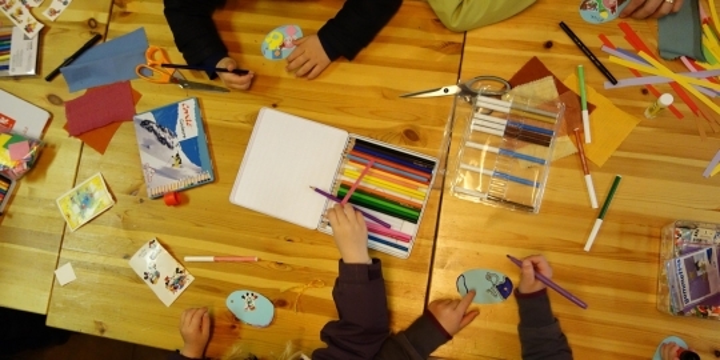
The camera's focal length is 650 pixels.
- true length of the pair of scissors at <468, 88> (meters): 0.20
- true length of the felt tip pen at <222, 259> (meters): 0.14
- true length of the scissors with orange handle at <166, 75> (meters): 0.19
